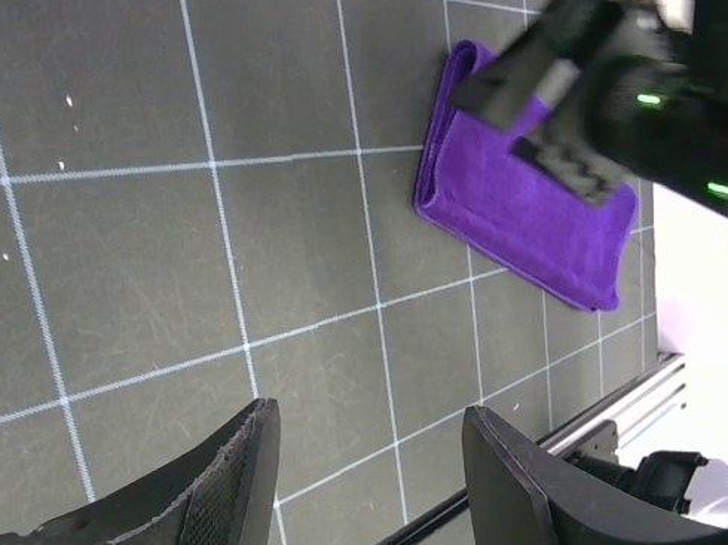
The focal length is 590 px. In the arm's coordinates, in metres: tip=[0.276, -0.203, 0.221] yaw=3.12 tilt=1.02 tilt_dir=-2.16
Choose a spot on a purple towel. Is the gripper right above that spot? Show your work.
Purple towel: pixel (514, 216)
Going straight down, the gripper lands at: (111, 348)
Gap right in the image ~ 0.324 m
Gap up in the image ~ 0.096 m
Image right, in the arm's axes = (cos(yaw), sin(yaw)) = (cos(3.12), sin(3.12)) = (-1.000, 0.022)
Image up, in the arm's axes = (-sin(yaw), cos(yaw)) = (-0.022, -1.000)
Move = gap right * image right + gap up * image up = 0.324 * (-1.000, 0.022) + 0.096 * (-0.022, -1.000) = (-0.326, -0.089) m
New position = tip + move = (0.276, -0.203) + (-0.326, -0.089) = (-0.050, -0.292) m
Distance to move = sqrt((-0.326)**2 + (-0.089)**2) = 0.338 m
Lined up (within 0.02 m)? 0.338 >= 0.02, so no
